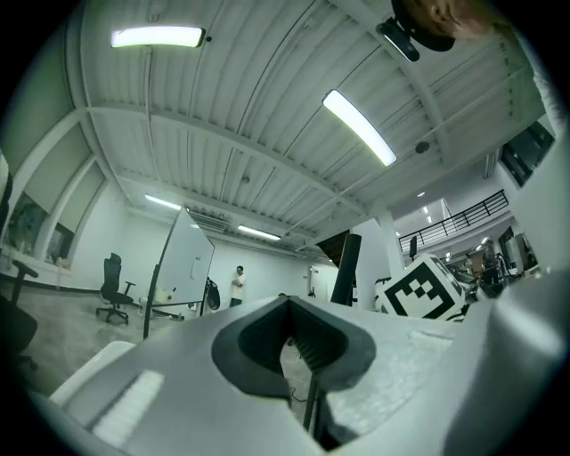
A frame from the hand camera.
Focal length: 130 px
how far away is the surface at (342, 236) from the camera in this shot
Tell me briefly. 11.6ft.
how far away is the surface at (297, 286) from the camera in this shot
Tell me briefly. 14.9ft.
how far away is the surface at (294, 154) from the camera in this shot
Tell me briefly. 5.8ft.
